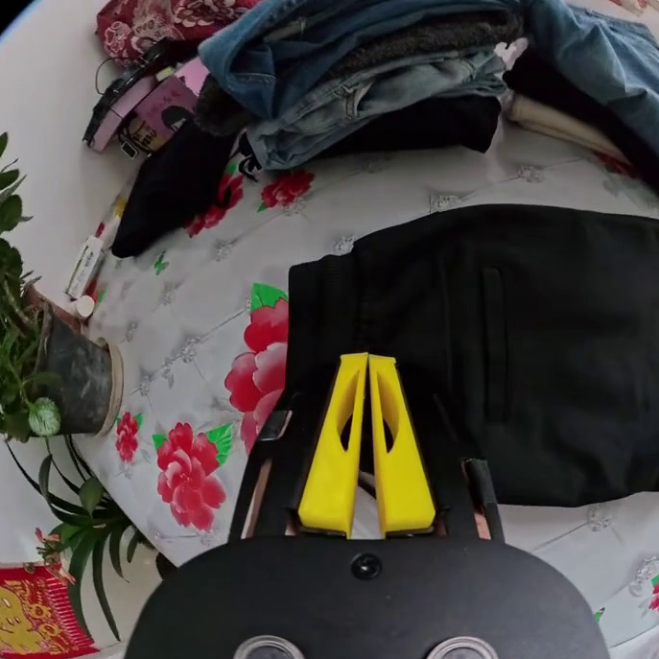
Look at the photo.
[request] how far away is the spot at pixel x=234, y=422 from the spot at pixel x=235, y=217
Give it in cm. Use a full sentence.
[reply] The spot at pixel x=235, y=217 and the spot at pixel x=234, y=422 are 27.1 cm apart.
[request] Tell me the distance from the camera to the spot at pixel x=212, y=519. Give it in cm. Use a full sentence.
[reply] The picture puts the spot at pixel x=212, y=519 at a depth of 23.3 cm.
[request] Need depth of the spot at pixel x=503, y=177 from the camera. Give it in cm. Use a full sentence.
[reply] The camera's distance to the spot at pixel x=503, y=177 comes out to 22.7 cm.
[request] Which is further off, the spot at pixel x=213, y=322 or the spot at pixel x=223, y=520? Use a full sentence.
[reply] As for the spot at pixel x=213, y=322 and the spot at pixel x=223, y=520, the farther away is the spot at pixel x=213, y=322.
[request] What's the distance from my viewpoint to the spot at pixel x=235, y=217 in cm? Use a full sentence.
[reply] The spot at pixel x=235, y=217 is at a depth of 35.8 cm.
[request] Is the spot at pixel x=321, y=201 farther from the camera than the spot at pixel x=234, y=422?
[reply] yep
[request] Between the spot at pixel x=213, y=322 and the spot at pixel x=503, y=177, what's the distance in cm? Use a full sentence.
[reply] A string stretched from the spot at pixel x=213, y=322 to the spot at pixel x=503, y=177 would measure 36.4 cm.
